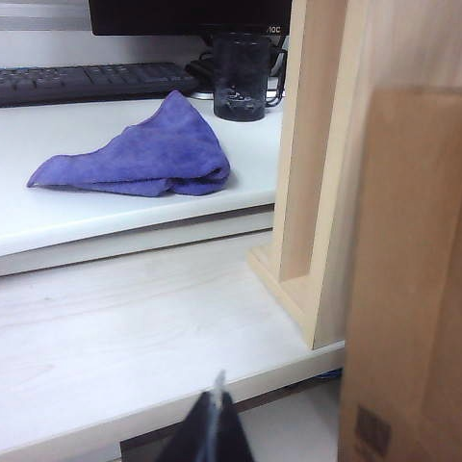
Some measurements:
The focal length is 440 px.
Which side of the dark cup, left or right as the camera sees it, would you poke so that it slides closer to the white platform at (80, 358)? right
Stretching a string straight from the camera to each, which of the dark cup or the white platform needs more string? the dark cup
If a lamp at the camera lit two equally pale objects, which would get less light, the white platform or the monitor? the monitor
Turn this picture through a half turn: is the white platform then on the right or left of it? right
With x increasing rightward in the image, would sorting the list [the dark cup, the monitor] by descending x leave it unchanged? yes
